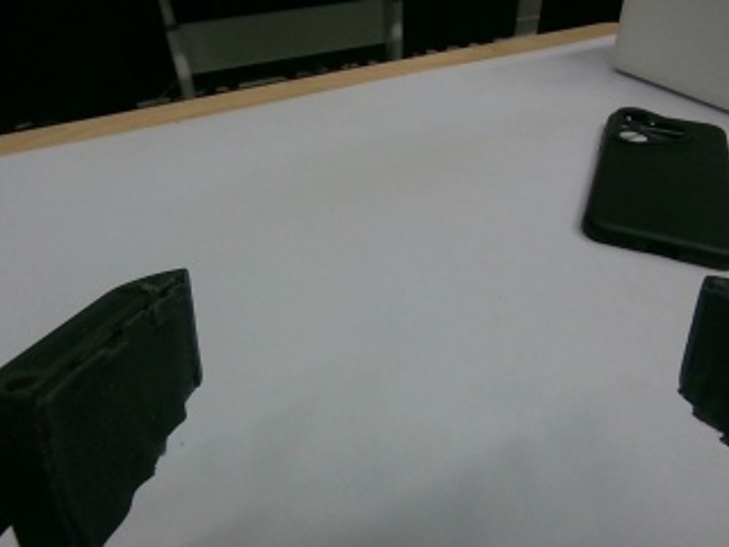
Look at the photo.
What's the camera depth reading for the spot at pixel 144,352?
Answer: about 7.5 centimeters
Of the spot at pixel 408,197 and the spot at pixel 604,388, which lies nearer to the camera?
Answer: the spot at pixel 604,388
What depth does the camera see the spot at pixel 354,167 at?
Answer: about 31.9 centimeters
Estimate how far from the lens the spot at pixel 584,352 is.
Answer: about 19.5 centimeters
Distance of the spot at pixel 604,388 relative to the spot at pixel 408,197?
Answer: about 15.4 centimeters
